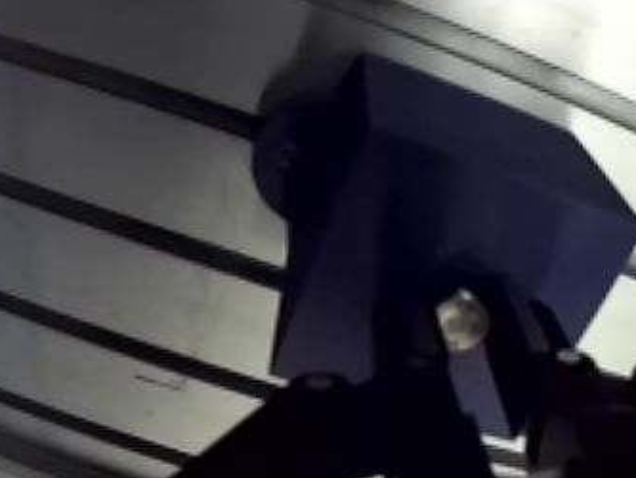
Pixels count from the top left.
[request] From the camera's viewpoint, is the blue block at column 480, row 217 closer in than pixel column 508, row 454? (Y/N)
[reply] Y
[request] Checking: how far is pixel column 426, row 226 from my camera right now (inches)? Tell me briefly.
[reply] Roughly 6.8 in.
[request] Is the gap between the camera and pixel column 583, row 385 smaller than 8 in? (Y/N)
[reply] Y
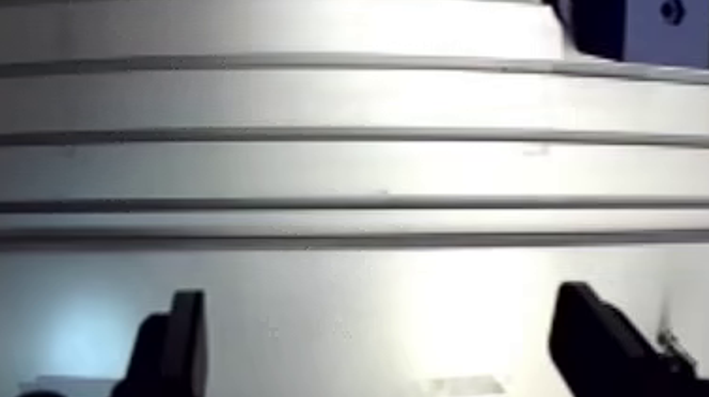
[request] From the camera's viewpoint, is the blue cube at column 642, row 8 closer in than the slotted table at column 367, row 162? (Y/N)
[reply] Y
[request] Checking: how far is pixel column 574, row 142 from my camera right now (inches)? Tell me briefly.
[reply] Roughly 20.7 in.
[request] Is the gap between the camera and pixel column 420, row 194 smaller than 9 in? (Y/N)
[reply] N
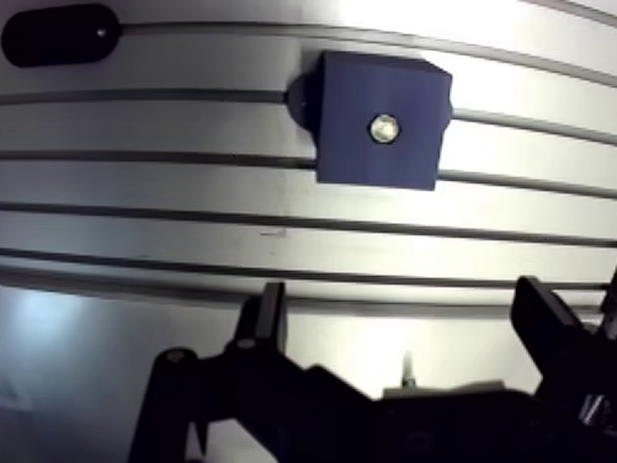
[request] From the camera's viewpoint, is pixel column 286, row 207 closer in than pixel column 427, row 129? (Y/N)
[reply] N
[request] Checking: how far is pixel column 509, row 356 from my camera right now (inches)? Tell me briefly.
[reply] Roughly 17.1 in.
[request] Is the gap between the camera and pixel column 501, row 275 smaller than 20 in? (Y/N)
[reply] Y
